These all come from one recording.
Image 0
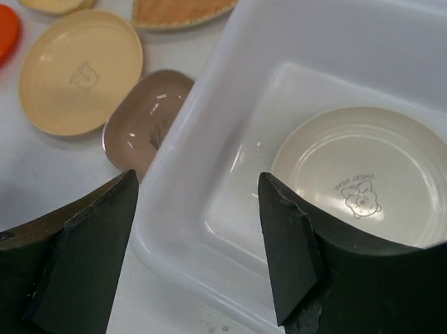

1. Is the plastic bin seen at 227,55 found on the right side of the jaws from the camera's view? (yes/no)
Yes.
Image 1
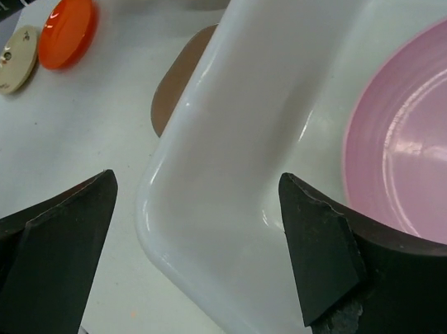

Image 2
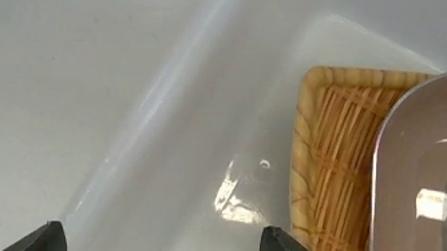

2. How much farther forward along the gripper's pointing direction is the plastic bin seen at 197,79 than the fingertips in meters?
About 0.107 m.
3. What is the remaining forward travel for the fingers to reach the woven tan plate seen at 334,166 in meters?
About 0.101 m.
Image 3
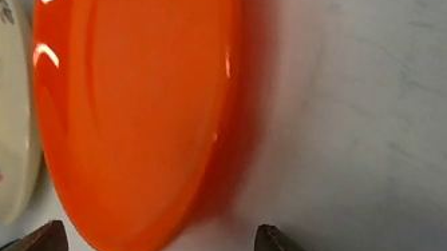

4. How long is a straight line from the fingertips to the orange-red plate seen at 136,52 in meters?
About 0.075 m.
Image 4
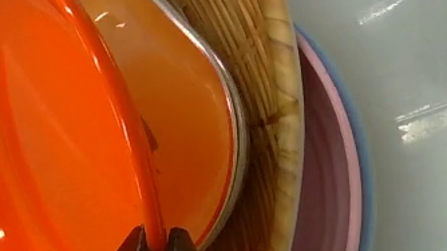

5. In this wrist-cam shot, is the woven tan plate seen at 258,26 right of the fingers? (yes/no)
Yes.
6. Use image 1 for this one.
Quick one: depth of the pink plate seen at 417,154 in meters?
About 0.218 m.
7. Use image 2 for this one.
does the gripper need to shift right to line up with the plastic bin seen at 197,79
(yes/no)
Yes.
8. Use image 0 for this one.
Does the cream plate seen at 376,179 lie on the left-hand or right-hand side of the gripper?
Right.
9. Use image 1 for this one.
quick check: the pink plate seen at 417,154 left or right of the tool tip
Right.
